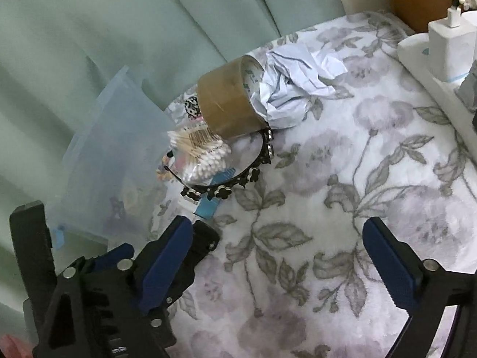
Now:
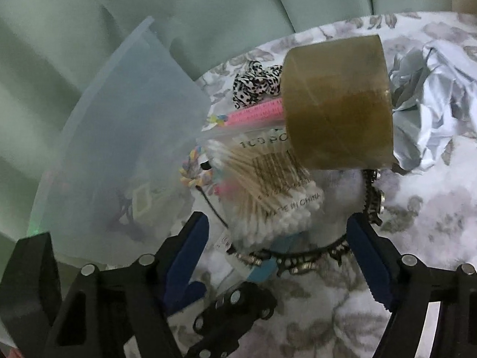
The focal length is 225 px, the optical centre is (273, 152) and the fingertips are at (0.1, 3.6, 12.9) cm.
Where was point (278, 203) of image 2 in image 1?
[200, 152]
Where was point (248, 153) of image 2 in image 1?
[187, 133]
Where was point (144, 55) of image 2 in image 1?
[124, 95]
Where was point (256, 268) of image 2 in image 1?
[200, 202]
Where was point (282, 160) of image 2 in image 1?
[204, 132]
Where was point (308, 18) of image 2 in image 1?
[233, 51]
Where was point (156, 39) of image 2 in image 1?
[131, 81]
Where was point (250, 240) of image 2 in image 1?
[189, 175]
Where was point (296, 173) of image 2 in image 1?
[211, 137]
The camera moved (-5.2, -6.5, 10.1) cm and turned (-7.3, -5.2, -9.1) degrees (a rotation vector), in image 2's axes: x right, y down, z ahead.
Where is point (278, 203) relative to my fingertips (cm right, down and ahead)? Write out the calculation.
Match in image 1: (200, 152)
Lens distortion: small
Without the rotation = (200, 152) rotated by (7.3, 5.2, 9.1) degrees = (224, 114)
Disparity in y = 114 - 203 = -89 px
Pixels from centre = 114 - 152 = -38 px
Depth = (focal length * move down - pixels from centre * move ahead) / disparity = (225 * (-6.5) - (-38) * 10.1) / (-89) = (-1462.5 - (-383.8)) / (-89) = -1078.7 / (-89) = 12.1 cm
Right of the camera = (x - centre x) * depth / focal length = (278 - 273) * 12.1 / 225 = 0.3 cm
Down from the camera = (y - centre y) * depth / focal length = (203 - 152) * 12.1 / 225 = 2.7 cm
From the fingertips = (right, down, depth) - fingertips = (0.3, 2.7, 12.1) - (0.1, 3.6, 12.9) = (0.2, -0.9, -0.8) cm
Would closing now pinch that exact spot? maybe
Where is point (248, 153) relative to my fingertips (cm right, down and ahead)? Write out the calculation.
Match in image 1: (187, 133)
Lens distortion: small
Without the rotation = (187, 133) rotated by (7.3, 5.2, 9.1) degrees = (214, 93)
Disparity in y = 93 - 153 = -60 px
Pixels from centre = 93 - 152 = -59 px
Depth = (focal length * move down - pixels from centre * move ahead) / disparity = (225 * (-6.5) - (-59) * 10.1) / (-60) = (-1462.5 - (-595.9)) / (-60) = -866.6 / (-60) = 14.4 cm
Right of the camera = (x - centre x) * depth / focal length = (248 - 273) * 14.4 / 225 = -1.6 cm
Down from the camera = (y - centre y) * depth / focal length = (153 - 152) * 14.4 / 225 = 0.1 cm
From the fingertips = (right, down, depth) - fingertips = (-1.6, 0.1, 14.4) - (0.1, 3.6, 12.9) = (-1.7, -3.5, 1.5) cm
Would closing now pinch that exact spot? no
